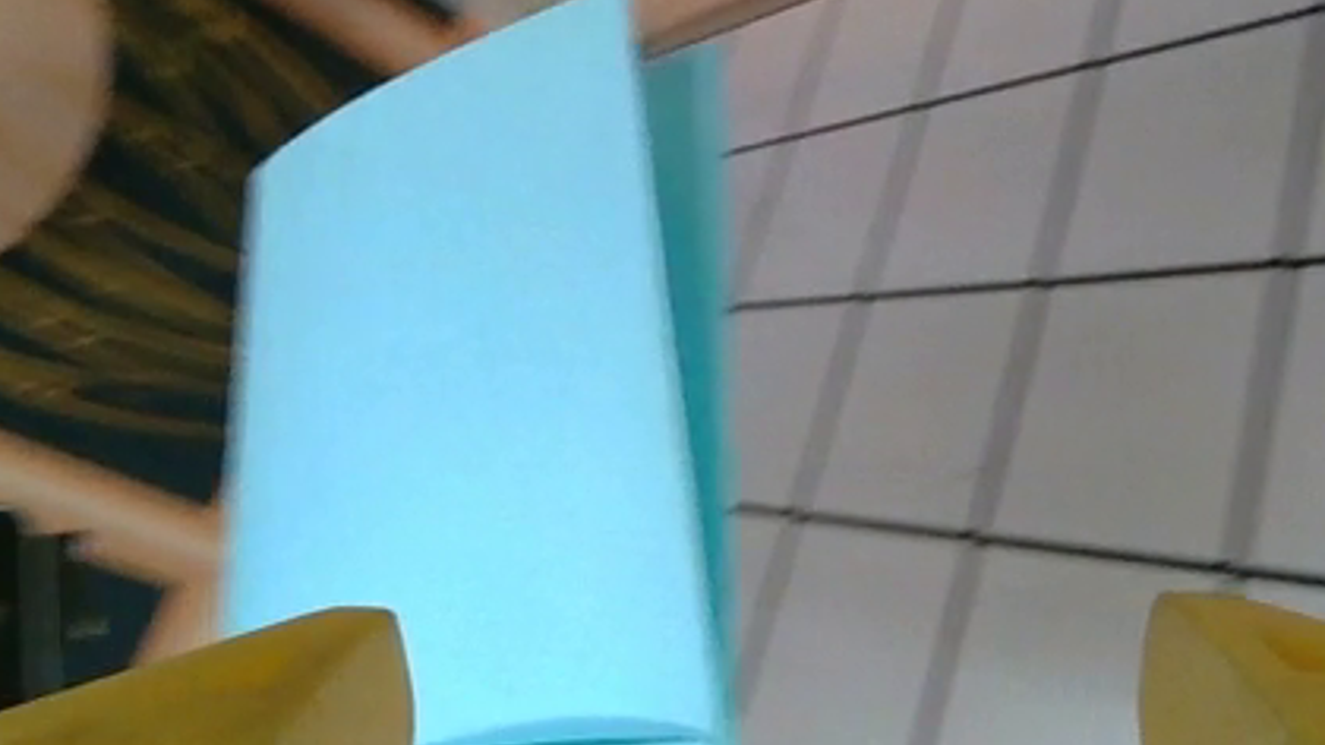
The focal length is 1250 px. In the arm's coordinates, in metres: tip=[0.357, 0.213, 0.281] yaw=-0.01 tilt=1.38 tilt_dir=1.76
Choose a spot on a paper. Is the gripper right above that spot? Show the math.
Paper: at (477, 418)
Spot straight below the gripper: below the picture
Offset right in the picture ≈ -0.063 m
Offset up in the picture ≈ 0.062 m
Picture right, in the arm's axes = (cos(yaw), sin(yaw)) = (cos(-0.01), sin(-0.01)) = (1.000, -0.010)
Picture up, in the arm's axes = (-sin(yaw), cos(yaw)) = (0.010, 1.000)
Move = offset right × picture right + offset up × picture up = -0.063 × (1.000, -0.010) + 0.062 × (0.010, 1.000) = (-0.062, 0.063) m
Target = tip + move = (0.357, 0.213) + (-0.062, 0.063) = (0.295, 0.276) m
Length of the move = √((-0.062)² + 0.063²) = 0.088 m
Lined up (within 0.02 m)? 0.088 ≥ 0.02, so no
